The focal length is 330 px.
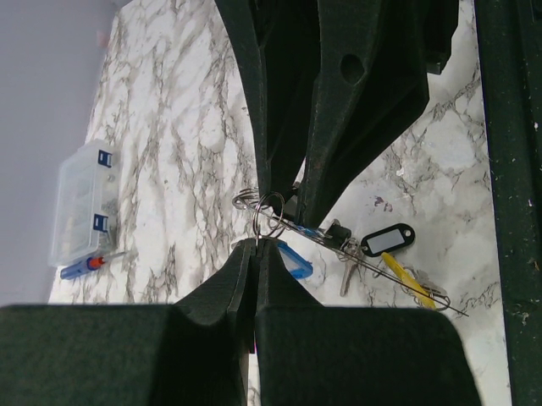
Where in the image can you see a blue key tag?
(292,258)

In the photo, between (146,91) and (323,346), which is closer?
(323,346)

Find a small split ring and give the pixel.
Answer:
(267, 211)

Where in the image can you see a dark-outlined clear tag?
(388,239)

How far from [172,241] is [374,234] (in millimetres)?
285

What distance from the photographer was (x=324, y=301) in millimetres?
325

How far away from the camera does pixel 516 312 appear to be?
0.246 metres

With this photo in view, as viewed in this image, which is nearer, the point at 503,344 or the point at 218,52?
the point at 503,344

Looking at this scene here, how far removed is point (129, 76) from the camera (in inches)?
25.94

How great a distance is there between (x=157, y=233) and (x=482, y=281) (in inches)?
16.05

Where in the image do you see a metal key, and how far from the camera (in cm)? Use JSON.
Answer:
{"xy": [347, 271], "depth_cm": 32.0}

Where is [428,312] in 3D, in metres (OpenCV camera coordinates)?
(0.016, 0.011, 0.034)

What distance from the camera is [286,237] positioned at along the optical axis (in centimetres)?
36.6

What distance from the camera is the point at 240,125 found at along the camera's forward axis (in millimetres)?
449

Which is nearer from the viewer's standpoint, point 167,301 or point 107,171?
point 167,301

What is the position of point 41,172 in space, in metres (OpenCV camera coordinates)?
(-0.449, -0.068, 0.633)

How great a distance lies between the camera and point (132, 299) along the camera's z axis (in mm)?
485

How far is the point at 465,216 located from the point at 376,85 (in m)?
0.198

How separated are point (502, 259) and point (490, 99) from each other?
0.142 m

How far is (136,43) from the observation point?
0.675 metres

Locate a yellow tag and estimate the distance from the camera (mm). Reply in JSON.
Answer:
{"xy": [406, 279], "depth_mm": 282}

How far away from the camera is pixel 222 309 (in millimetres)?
73
